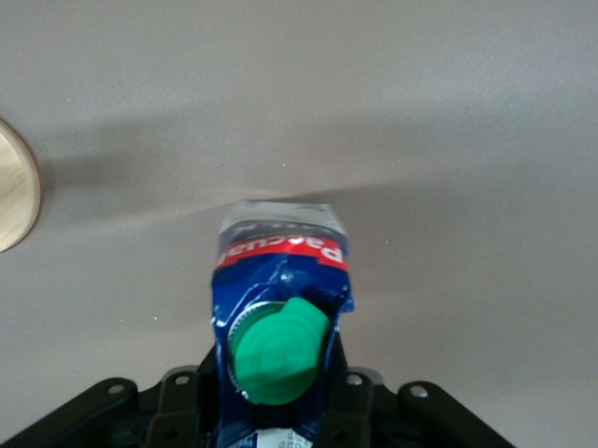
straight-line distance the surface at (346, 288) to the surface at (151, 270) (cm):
23.4
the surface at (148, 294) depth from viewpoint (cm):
31.5
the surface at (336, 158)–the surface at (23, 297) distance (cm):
29.3
